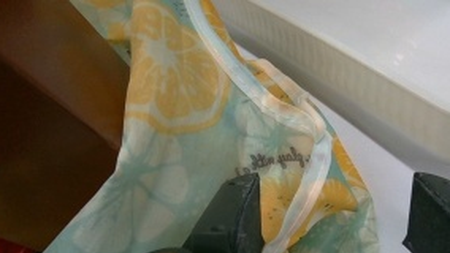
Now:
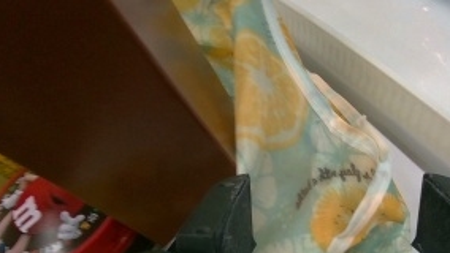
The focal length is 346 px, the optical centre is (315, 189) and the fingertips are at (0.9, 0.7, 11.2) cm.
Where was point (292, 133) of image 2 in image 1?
[208, 114]
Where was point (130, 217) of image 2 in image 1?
[2, 225]
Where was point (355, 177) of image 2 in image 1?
[298, 163]
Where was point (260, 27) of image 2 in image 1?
[170, 0]
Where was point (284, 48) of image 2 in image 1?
[200, 21]
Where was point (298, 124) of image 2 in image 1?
[217, 103]
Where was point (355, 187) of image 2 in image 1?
[299, 174]
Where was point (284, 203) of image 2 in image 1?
[200, 197]
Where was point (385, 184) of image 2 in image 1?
[325, 169]
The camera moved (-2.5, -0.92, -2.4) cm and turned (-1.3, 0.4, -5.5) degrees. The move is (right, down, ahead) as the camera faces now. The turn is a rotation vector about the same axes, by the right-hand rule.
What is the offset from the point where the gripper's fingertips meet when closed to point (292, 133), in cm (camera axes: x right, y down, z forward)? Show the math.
In image 1: (208, 114)
Lens distortion: small
With the camera's turn undone = (208, 114) rotated by (1.3, -0.4, 5.5) degrees = (213, 95)
Shift in x = 213 - 292 = -79 px
Pixels from centre = 213 - 315 = -102 px
Depth = (focal length × move right - pixels from centre × move ahead) / shift = (346 × (-2.5) - (-102) × (-2.4)) / (-79) = (-865 - 244.8) / (-79) = -1109.8 / (-79) = 14.0 cm
Right of the camera = (x - centre x) × depth / focal length = (292 - 315) × 14.0 / 346 = -0.9 cm
Down from the camera = (y - centre y) × depth / focal length = (133 - 189) × 14.0 / 346 = -2.3 cm
From the fingertips = (right, down, depth) - fingertips = (-0.9, -2.3, 14.0) - (0.9, 0.7, 11.2) = (-1.8, -3.0, 2.8) cm
Between the fingers? no
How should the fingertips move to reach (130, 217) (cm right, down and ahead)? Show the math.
In image 1: (2, 225)
Lens distortion: small
With the camera's turn undone = (2, 225) rotated by (1.3, -0.4, 5.5) degrees = (-4, 187)
Shift in x = -4 - 130 = -134 px
Pixels from centre = -4 - 315 = -319 px
Depth = (focal length × move right - pixels from centre × move ahead) / shift = (346 × (-2.5) - (-319) × (-2.4)) / (-134) = (-865 - 765.6) / (-134) = -1630.6 / (-134) = 12.2 cm
Right of the camera = (x - centre x) × depth / focal length = (130 - 315) × 12.2 / 346 = -6.5 cm
Down from the camera = (y - centre y) × depth / focal length = (217 - 189) × 12.2 / 346 = 1.0 cm
From the fingertips = (right, down, depth) - fingertips = (-6.5, 1.0, 12.2) - (0.9, 0.7, 11.2) = (-7.4, 0.3, 1.0) cm
Between the fingers? no
